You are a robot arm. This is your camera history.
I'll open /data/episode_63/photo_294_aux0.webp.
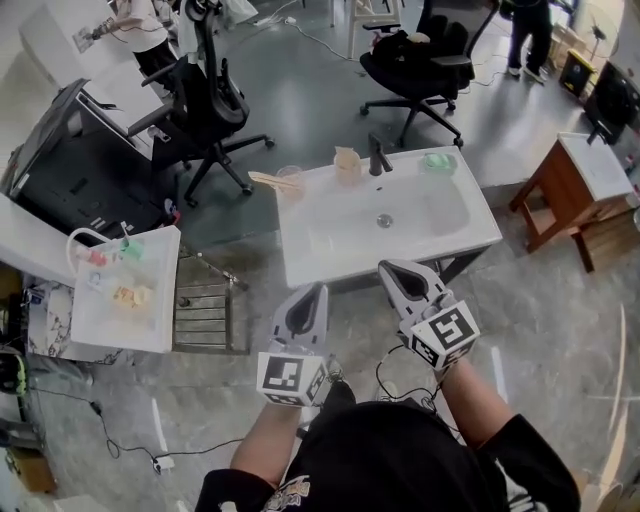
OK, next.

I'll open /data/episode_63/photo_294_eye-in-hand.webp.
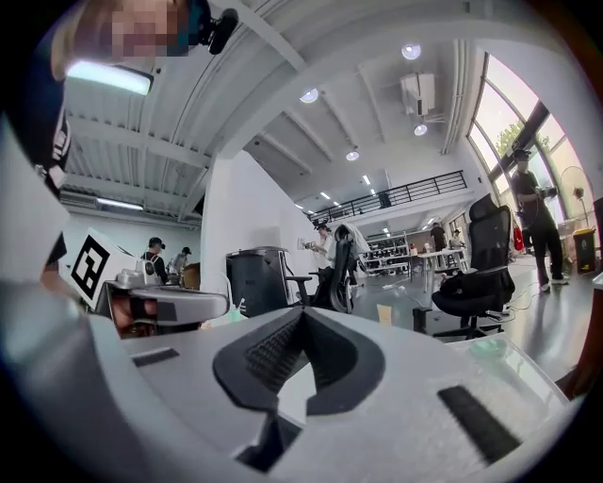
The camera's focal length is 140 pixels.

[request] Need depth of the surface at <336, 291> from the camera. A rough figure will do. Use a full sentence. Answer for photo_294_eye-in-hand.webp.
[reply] The estimated depth of the surface at <336, 291> from the camera is 1.1 m.
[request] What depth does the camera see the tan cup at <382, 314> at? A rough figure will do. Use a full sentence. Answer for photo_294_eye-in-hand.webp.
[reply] Looking through the camera, the tan cup at <382, 314> is about 0.4 m away.
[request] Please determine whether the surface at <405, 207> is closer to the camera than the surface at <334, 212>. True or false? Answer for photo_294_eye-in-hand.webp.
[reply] true
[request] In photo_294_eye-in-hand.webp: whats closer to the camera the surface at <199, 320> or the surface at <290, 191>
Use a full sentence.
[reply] Of the surface at <199, 320> and the surface at <290, 191>, the one in front from the camera's view is the surface at <199, 320>.
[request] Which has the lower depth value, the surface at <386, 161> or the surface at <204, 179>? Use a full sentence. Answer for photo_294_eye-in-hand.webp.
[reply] Comparing the surface at <386, 161> with the surface at <204, 179>, the nearer to the camera is the surface at <204, 179>.
